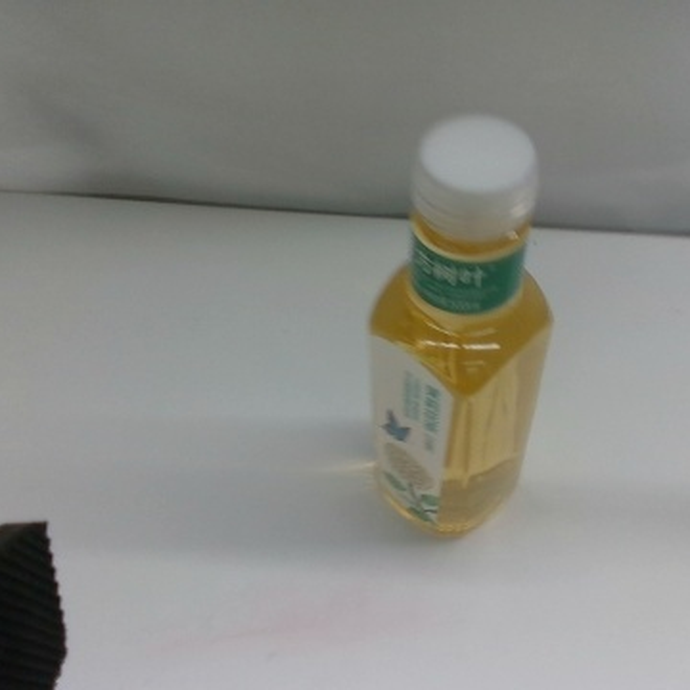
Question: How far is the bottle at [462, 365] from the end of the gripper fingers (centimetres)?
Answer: 18.9 centimeters.

